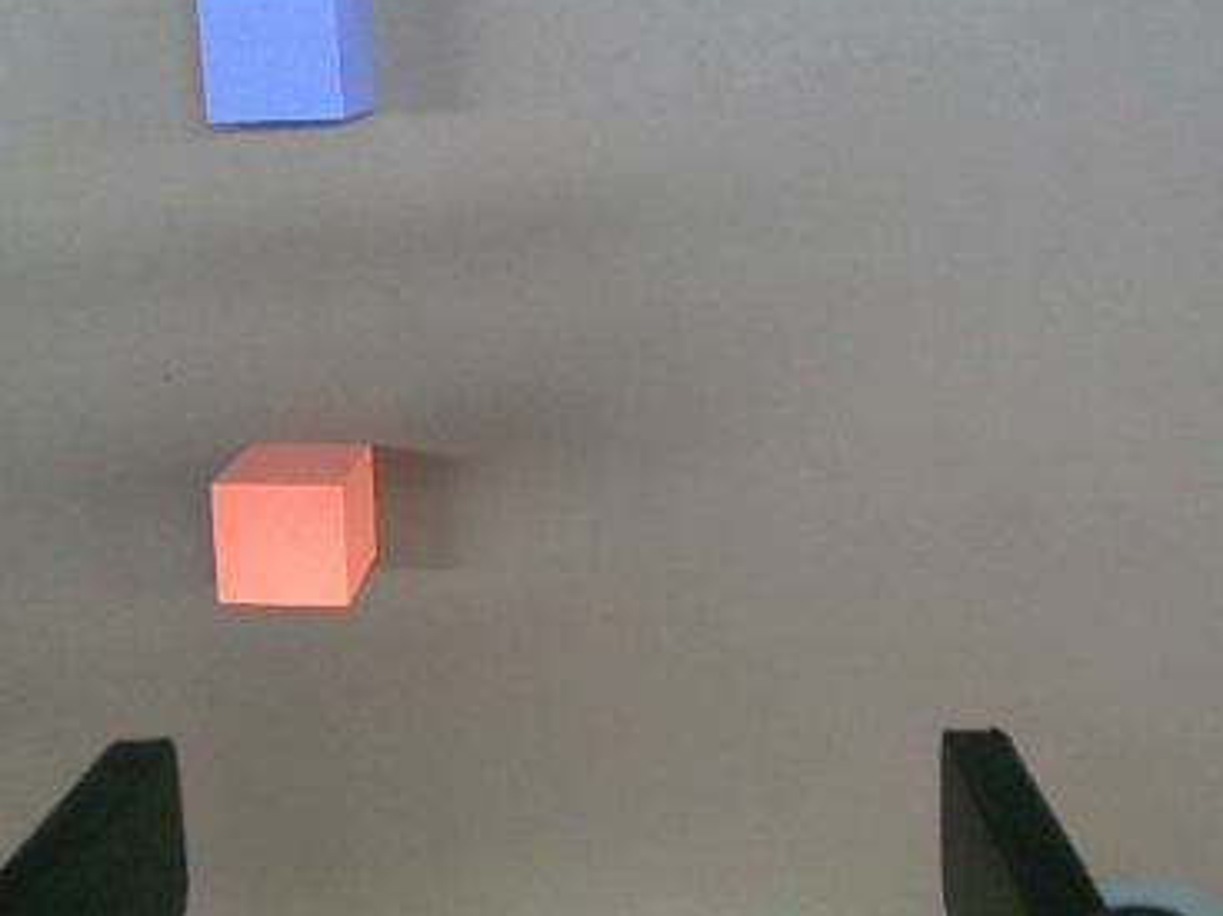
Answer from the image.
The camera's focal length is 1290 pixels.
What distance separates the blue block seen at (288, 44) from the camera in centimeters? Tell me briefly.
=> Looks like 54.5 centimetres.
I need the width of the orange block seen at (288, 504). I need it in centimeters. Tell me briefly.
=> Maybe 7.4 centimetres.
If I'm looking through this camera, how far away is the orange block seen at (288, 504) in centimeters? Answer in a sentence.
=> That's 60.0 centimetres.
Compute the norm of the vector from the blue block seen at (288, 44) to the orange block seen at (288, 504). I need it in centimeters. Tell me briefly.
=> Straight line: 21.2 centimetres.
